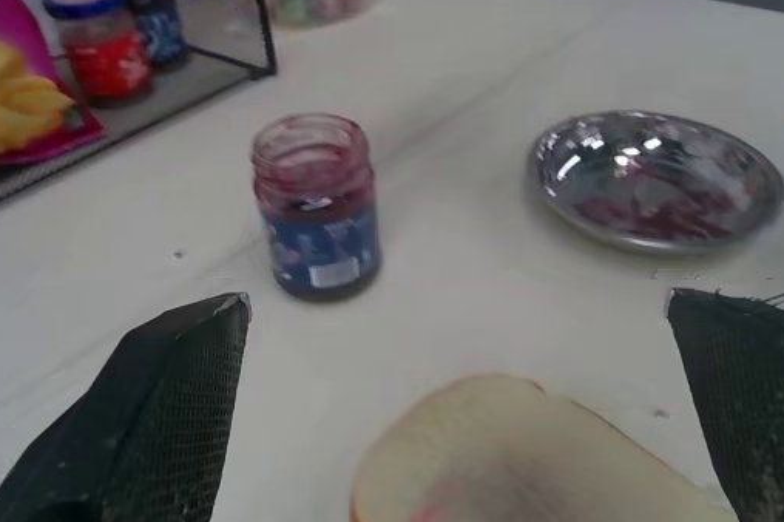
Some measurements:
Along the camera's depth axis, the polished metal dish at (642,181) relative to the bread slice is farther.
In image terms, the vertical direction the polished metal dish at (642,181) must move to reach the bread slice is down.
Taking the jam jar as reference, the polished metal dish at (642,181) appears on the right side in the photo.
The bread slice lies, in relation to the polished metal dish at (642,181), on the left side of it in the image.
The way the bread slice must go, vertically in the frame, to land at the jam jar is up.
